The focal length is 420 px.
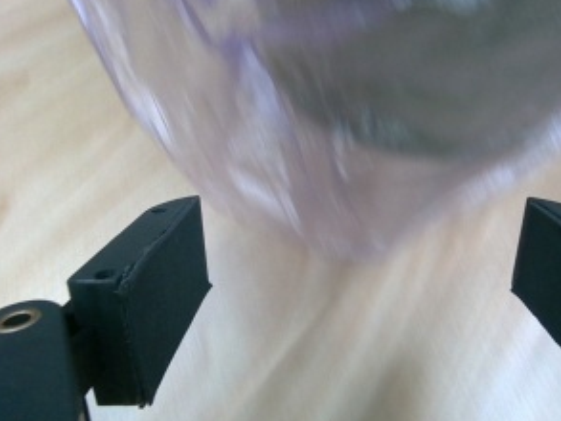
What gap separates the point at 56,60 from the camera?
22.6cm

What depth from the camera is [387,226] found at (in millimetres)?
157

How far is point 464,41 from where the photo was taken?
213mm

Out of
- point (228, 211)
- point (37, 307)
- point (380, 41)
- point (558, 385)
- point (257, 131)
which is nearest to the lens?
point (37, 307)

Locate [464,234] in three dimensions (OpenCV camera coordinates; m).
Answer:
(0.071, 0.009, 0.153)

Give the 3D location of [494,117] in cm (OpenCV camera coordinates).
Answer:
(10.2, -4.4, 18.8)

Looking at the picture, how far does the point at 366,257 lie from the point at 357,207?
2.2 centimetres

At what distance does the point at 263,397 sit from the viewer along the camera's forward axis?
0.13 m

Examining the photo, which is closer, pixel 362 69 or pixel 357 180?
pixel 357 180

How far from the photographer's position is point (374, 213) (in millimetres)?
161

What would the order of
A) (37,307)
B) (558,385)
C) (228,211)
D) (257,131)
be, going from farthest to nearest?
(257,131) > (228,211) > (558,385) > (37,307)

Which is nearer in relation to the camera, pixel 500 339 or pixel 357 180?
pixel 500 339

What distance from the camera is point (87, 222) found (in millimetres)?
168

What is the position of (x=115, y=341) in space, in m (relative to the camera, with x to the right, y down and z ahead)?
(-0.026, 0.021, 0.069)

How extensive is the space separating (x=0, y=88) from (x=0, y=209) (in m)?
0.08

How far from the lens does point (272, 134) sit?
0.18m

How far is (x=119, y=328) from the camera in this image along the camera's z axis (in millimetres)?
69

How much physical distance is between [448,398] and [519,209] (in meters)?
0.08

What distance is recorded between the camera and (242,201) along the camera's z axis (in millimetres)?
168

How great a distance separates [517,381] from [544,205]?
0.07 metres

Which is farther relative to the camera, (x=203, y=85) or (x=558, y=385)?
(x=203, y=85)

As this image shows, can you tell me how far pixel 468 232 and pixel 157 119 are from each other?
0.14 m

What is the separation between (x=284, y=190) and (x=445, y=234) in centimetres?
6.6
